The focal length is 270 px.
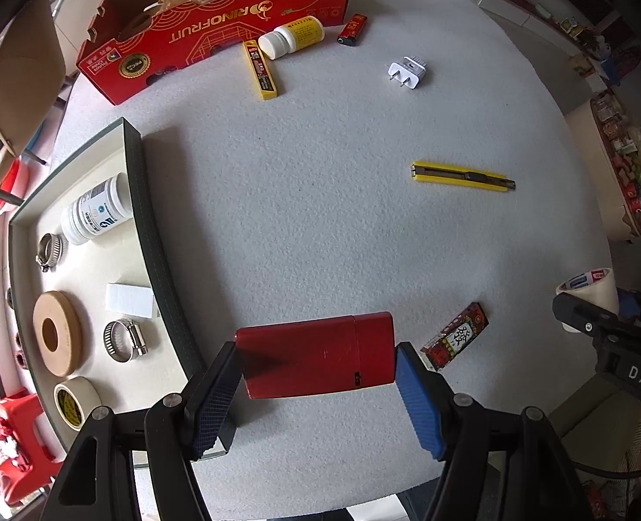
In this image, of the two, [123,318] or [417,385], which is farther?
[123,318]

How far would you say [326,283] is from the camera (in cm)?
19.3

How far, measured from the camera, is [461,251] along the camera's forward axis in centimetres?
20.8

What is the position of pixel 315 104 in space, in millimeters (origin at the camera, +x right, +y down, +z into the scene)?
(-4, -139, 210)

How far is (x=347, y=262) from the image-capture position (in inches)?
7.74

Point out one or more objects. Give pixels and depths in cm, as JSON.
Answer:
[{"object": "yellow knife", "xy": [462, 177], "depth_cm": 21.0}, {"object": "white table", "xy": [324, 221], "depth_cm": 19.9}]

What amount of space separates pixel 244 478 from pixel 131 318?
0.165 metres

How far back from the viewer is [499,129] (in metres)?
0.232

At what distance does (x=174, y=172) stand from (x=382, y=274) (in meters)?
0.188

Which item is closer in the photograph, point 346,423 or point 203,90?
point 346,423

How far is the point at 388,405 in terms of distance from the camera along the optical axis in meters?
0.186

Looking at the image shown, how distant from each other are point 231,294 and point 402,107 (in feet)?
0.741

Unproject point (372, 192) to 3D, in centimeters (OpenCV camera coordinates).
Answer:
(4.1, -5.4, 20.5)

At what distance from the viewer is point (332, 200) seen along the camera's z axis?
20.1cm

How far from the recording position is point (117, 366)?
0.165 meters

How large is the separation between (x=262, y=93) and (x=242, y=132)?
0.041 meters

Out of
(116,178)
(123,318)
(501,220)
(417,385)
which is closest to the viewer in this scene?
(417,385)

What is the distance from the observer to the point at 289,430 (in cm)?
17.7
